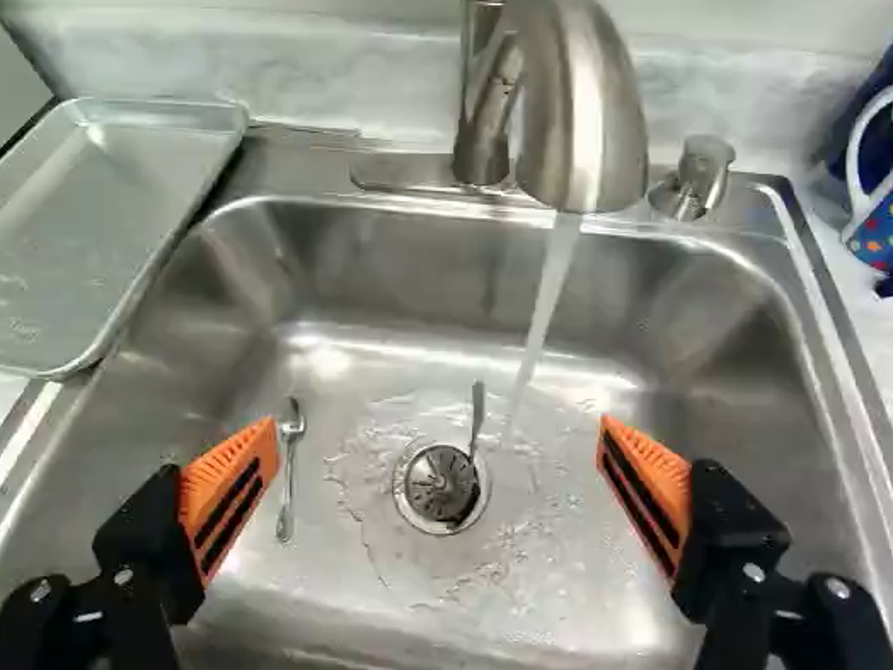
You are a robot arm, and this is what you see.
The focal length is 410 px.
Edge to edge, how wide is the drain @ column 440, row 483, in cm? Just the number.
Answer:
11.1
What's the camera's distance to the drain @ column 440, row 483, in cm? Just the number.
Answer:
47.9
